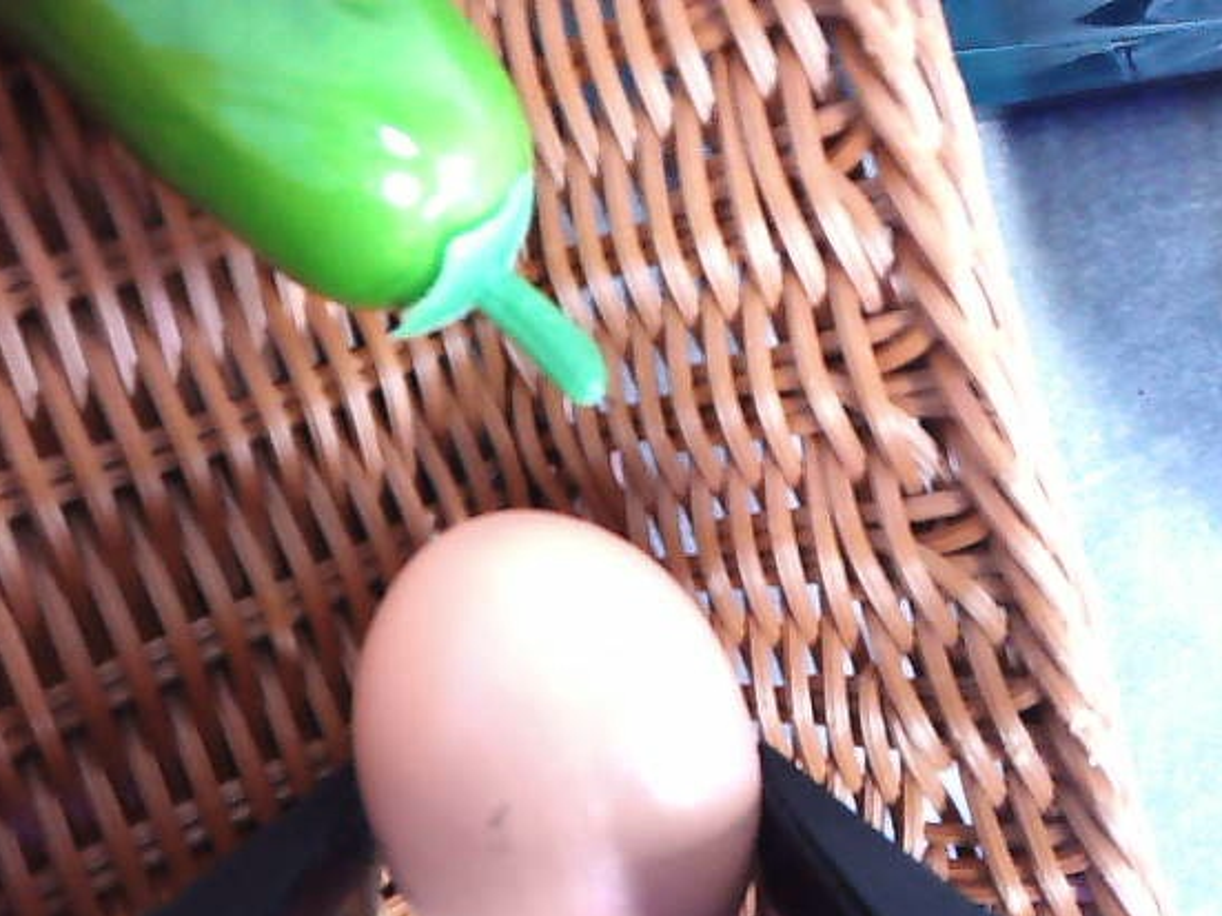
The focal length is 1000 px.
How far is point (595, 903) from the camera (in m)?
0.09
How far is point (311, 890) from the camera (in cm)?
9.4
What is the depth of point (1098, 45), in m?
0.20
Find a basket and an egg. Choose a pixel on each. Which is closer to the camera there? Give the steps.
Basket: at (145, 471), depth ≈ 11.7 cm
Egg: at (559, 764), depth ≈ 9.3 cm
Comparison: 9.3 < 11.7
Answer: egg
